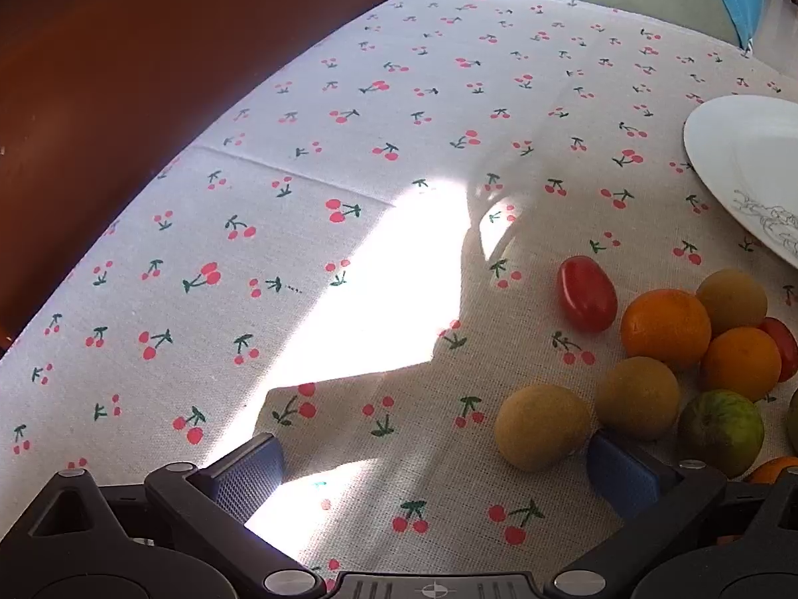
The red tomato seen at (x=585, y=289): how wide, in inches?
0.8 in
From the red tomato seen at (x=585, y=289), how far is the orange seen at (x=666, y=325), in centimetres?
3.4 cm
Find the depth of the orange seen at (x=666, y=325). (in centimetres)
15.4 cm
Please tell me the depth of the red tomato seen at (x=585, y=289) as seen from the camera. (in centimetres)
17.6 cm
